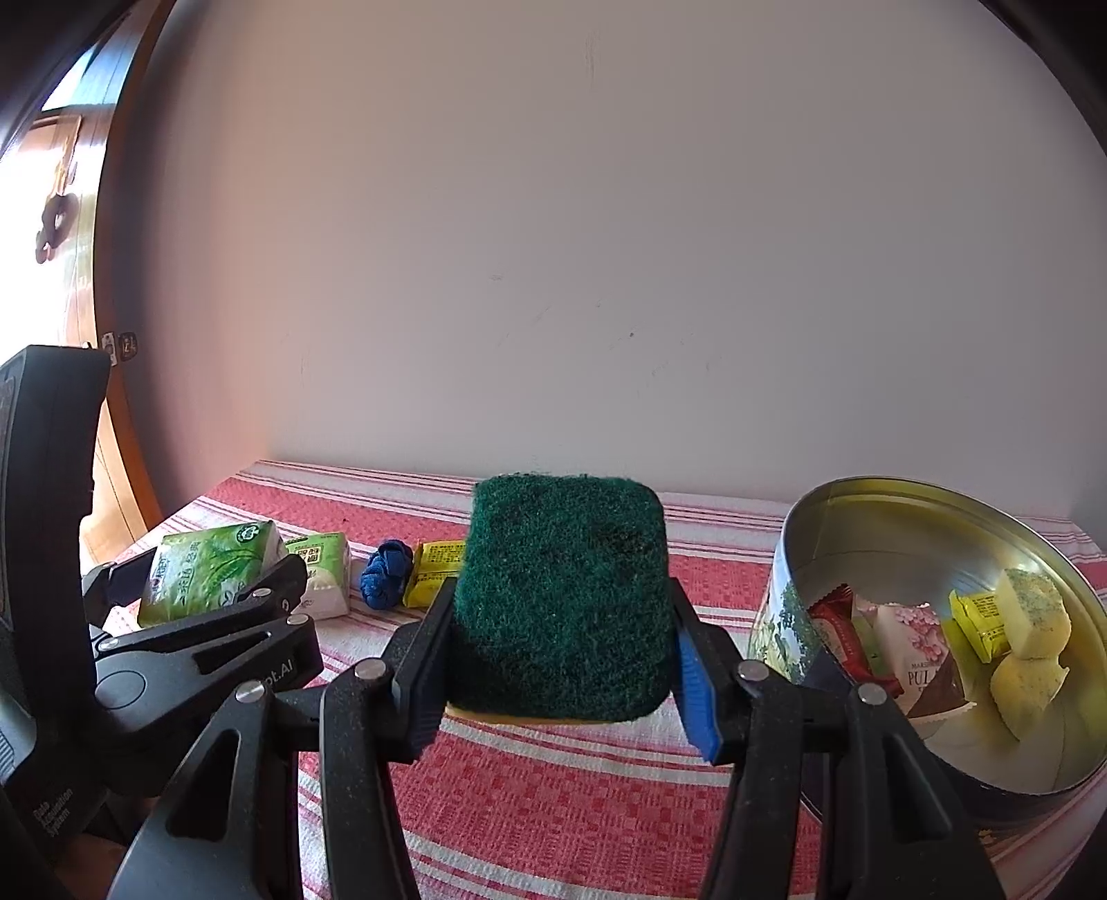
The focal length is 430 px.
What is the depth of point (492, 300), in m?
0.348
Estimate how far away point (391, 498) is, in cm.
37.2
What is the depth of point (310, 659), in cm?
10.1
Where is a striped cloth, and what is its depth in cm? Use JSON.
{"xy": [505, 811], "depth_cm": 12.9}
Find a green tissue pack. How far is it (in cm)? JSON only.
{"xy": [198, 573], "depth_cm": 12.7}
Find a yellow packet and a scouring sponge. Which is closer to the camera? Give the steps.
Yellow packet: pixel (436, 561), depth ≈ 25.4 cm
Scouring sponge: pixel (562, 613), depth ≈ 9.6 cm
Depths: 9.6 < 25.4
Answer: scouring sponge
